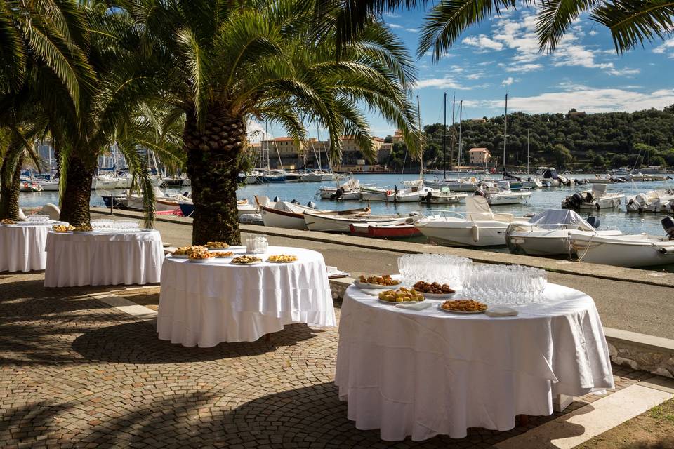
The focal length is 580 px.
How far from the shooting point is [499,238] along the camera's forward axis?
23.6 meters

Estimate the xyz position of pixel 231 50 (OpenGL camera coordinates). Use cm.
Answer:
(-149, 246, -823)

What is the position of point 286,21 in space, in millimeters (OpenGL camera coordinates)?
(-754, 3010, -8648)

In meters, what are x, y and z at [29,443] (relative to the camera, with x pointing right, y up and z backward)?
(-2.14, -1.53, -4.07)

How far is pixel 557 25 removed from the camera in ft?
23.8

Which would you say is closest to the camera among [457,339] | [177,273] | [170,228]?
[457,339]

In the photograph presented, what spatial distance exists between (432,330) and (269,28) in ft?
18.7

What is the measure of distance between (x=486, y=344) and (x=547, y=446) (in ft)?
3.00

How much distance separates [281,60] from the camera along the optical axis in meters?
8.52

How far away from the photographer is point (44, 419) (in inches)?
177

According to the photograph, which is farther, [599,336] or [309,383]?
[309,383]

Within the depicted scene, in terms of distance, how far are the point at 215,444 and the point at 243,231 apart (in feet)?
56.1

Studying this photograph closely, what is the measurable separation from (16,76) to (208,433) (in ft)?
22.0

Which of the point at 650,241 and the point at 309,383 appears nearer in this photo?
the point at 309,383

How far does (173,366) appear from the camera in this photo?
19.3ft

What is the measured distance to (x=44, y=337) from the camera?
700cm

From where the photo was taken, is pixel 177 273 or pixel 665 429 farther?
pixel 177 273

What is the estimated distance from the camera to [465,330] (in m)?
3.82

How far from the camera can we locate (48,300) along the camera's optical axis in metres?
9.22

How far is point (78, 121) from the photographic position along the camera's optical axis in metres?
8.12

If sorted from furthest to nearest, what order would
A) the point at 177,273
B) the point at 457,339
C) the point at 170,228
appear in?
the point at 170,228
the point at 177,273
the point at 457,339

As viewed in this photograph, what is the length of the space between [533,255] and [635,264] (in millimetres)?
3364

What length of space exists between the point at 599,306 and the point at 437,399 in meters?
5.93
